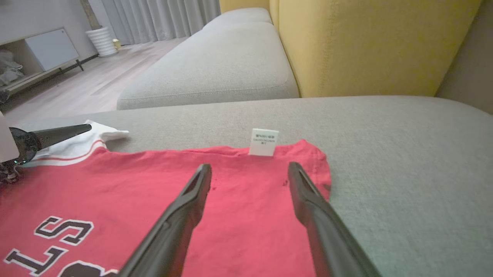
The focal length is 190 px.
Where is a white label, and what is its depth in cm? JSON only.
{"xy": [263, 141], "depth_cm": 19.0}
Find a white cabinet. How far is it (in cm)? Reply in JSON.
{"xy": [49, 48], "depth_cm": 187.4}
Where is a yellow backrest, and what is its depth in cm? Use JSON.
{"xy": [366, 46], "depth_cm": 37.6}
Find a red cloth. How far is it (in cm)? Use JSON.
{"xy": [247, 207], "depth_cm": 17.6}
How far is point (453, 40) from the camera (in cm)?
35.5
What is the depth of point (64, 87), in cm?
188.3
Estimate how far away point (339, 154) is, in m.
0.217
